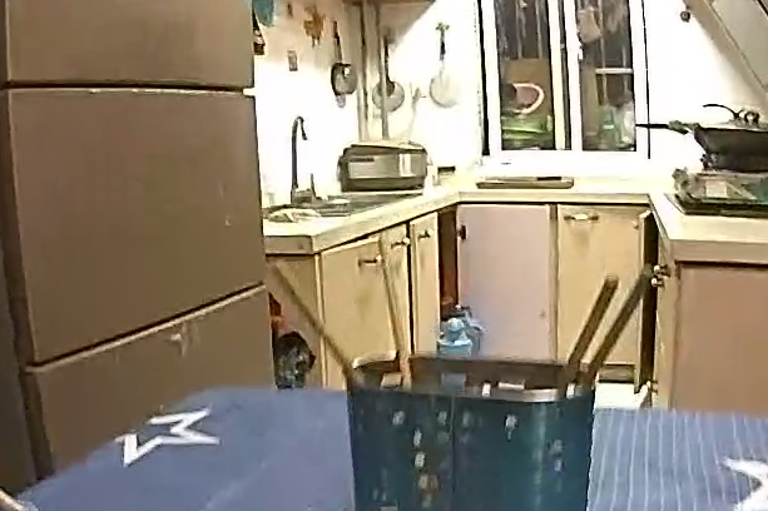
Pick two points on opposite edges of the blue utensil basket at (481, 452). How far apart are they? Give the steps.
Actual span: about 14.2 cm
Edge pixels: (353, 473), (588, 486)
Span in the image = sqrt((588 - 353)^2 + (486 - 473)^2) = 235 px
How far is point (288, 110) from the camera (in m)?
2.83
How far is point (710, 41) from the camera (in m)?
2.92
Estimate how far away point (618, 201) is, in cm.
284.7
